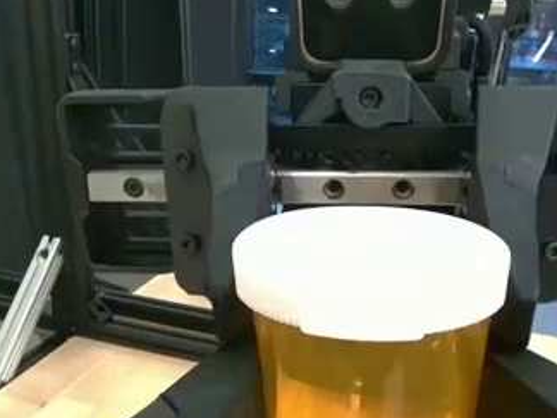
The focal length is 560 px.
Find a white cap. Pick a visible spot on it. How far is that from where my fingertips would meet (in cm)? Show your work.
Where the fingertips would meet: at (376, 344), depth ≈ 10.9 cm
White cap: at (363, 274), depth ≈ 8.3 cm
Ahead = object depth − fingertip depth = 8.3 − 10.9 = -2.6 cm
Right of the fingertips ≈ -0.4 cm
Down from the fingertips ≈ -1.5 cm
Straight-line distance = √(ahead² + right² + down²) = √((-2.6)² + (-0.4)² + (-1.5)²) = 3.0 cm
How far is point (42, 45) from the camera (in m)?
0.47
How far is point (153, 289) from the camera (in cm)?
67.0
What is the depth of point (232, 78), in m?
2.93
